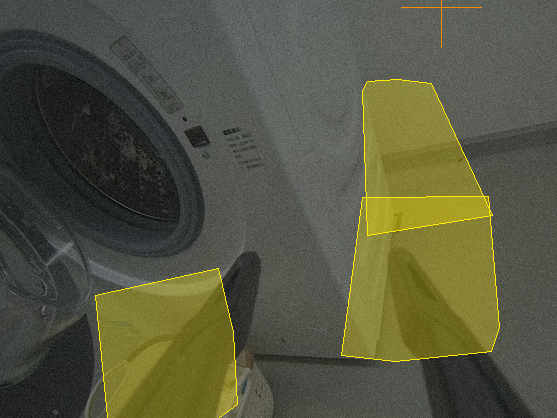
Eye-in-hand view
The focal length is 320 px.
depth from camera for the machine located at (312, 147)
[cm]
39.9
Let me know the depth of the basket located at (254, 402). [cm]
49.2
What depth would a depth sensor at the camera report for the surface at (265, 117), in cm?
31.6
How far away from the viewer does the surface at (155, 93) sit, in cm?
35.6
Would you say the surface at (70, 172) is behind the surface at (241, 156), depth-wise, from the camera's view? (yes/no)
yes
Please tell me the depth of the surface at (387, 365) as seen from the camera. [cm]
53.5
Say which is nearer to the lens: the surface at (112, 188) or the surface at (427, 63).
surface at (112, 188)
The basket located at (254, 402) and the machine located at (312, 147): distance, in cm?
38.9
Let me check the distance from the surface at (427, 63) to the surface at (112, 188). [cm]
75.1
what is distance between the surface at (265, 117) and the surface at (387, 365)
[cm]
46.5
